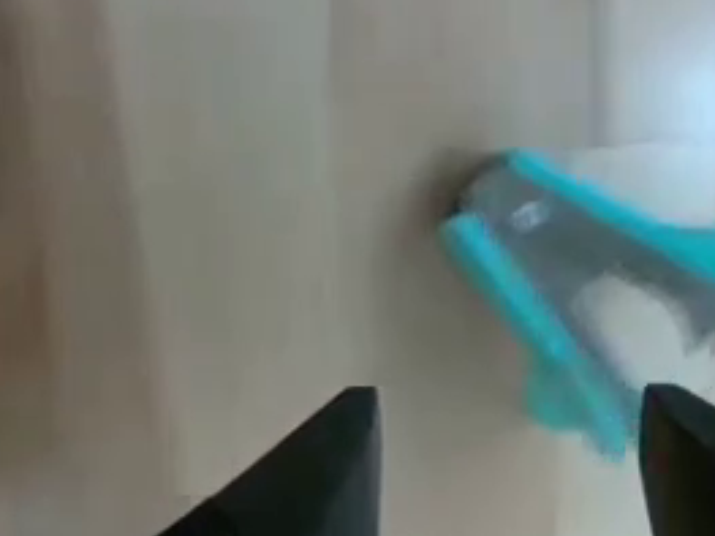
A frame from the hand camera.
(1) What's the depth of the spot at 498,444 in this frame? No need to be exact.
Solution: From where the picture was taken, the spot at 498,444 is about 16 cm away.
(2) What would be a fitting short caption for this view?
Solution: Gripper above an object on a pale surface
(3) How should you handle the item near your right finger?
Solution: Grip it gently and watch for sharp edges
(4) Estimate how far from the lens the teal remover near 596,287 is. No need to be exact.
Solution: From the viewpoint of this photo, the teal remover near 596,287 is 15 cm away.
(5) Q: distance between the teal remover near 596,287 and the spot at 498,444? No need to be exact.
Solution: The teal remover near 596,287 and the spot at 498,444 sit about 4 cm from each other.
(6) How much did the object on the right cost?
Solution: Can't tell from a photo
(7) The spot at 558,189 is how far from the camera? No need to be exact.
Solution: From the viewpoint of this photo, the spot at 558,189 is 15 cm away.
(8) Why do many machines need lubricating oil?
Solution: Oil reduces friction and wear between their moving parts.
